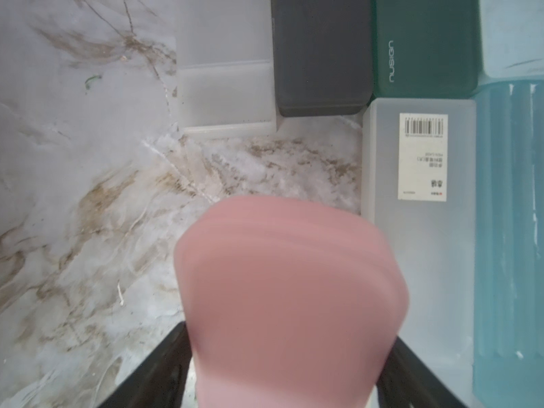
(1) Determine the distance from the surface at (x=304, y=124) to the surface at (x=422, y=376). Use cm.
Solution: It's about 16.0 centimetres.
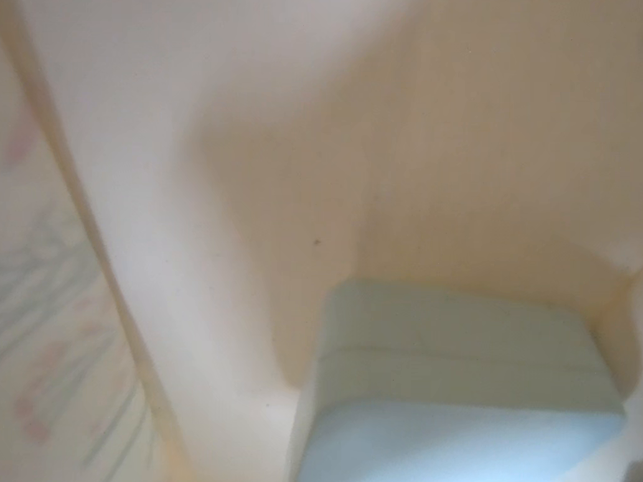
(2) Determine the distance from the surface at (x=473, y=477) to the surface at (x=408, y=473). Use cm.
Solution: It's about 1.7 centimetres.
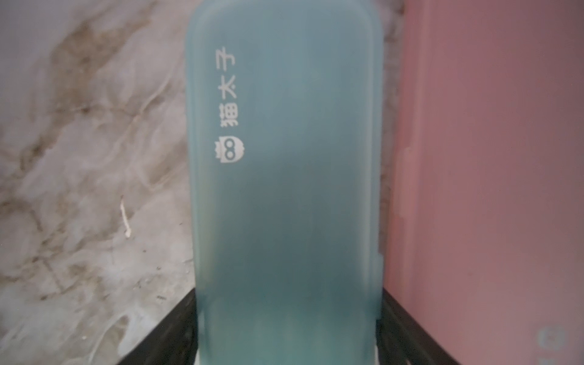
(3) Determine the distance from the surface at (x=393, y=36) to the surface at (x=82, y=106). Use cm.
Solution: It's about 14.6 centimetres.
